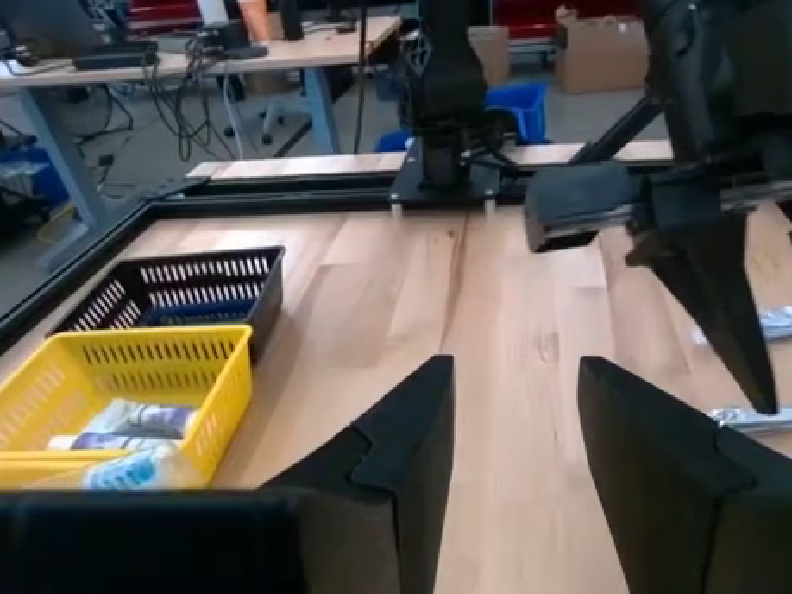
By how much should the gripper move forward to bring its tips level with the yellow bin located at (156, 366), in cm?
About 26.8cm along the axis.
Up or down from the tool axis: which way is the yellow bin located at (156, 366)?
Go down.
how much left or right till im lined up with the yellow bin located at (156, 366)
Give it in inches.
About 9.5in to the left.
